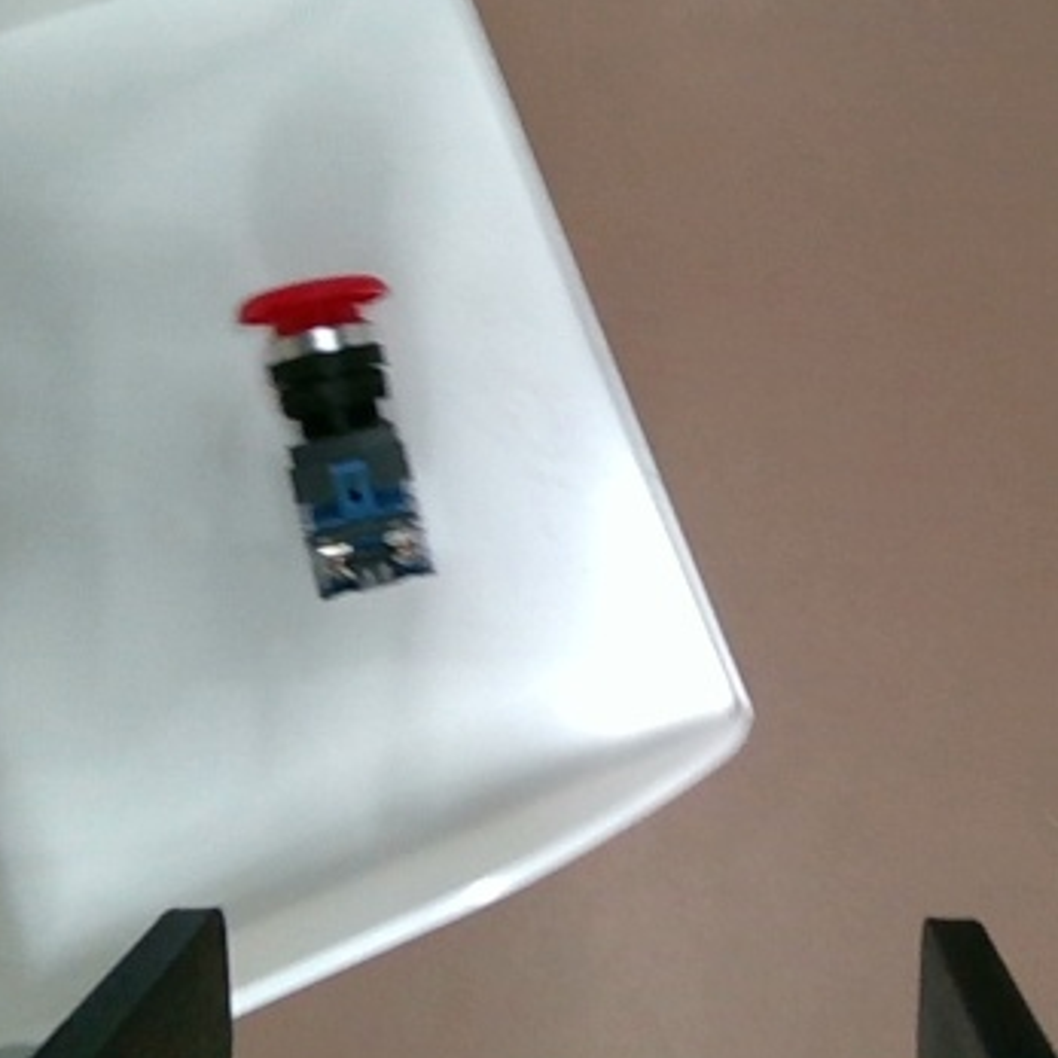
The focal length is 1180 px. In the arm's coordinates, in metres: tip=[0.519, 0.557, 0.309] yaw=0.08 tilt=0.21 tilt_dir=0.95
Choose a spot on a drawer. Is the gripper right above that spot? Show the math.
Drawer: pixel (77, 117)
Spot straight below the gripper: (540, 757)
Gap right in the picture ≈ -0.123 m
Gap up in the picture ≈ 0.177 m
Picture right, in the arm's axes = (cos(yaw), sin(yaw)) = (cos(0.08), sin(0.08)) = (0.997, 0.080)
Picture up, in the arm's axes = (-sin(yaw), cos(yaw)) = (-0.080, 0.997)
Move = gap right × picture right + gap up × picture up = -0.123 × (0.997, 0.080) + 0.177 × (-0.080, 0.997) = (-0.137, 0.167) m
New position = tip + move = (0.519, 0.557) + (-0.137, 0.167) = (0.382, 0.724) m
Length of the move = √((-0.137)² + 0.167²) = 0.216 m
Lined up (within 0.02 m)? 0.216 ≥ 0.02, so no
